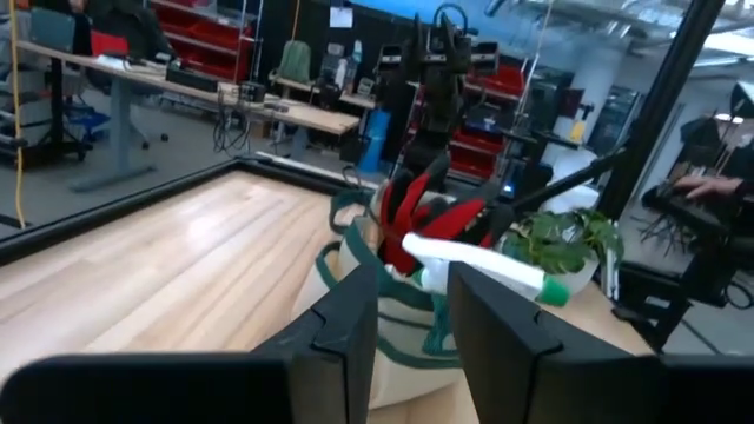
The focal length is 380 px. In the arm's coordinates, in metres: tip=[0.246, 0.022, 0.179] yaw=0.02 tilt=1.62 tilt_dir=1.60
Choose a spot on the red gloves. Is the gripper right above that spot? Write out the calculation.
Red gloves: pixel (410, 212)
Where the gripper would land: below the picture
Offset right in the picture ~ 0.025 m
Offset up in the picture ~ 0.213 m
Picture right, in the arm's axes = (cos(yaw), sin(yaw)) = (cos(0.02), sin(0.02)) = (1.000, 0.020)
Picture up, in the arm's axes = (-sin(yaw), cos(yaw)) = (-0.020, 1.000)
Move = offset right * picture right + offset up * picture up = 0.025 * (1.000, 0.020) + 0.213 * (-0.020, 1.000) = (0.021, 0.213) m
Target = tip + move = (0.246, 0.022) + (0.021, 0.213) = (0.267, 0.235) m
Distance to move = sqrt(0.021**2 + 0.213**2) = 0.214 m
Lined up (within 0.02 m)? 0.214 >= 0.02, so no
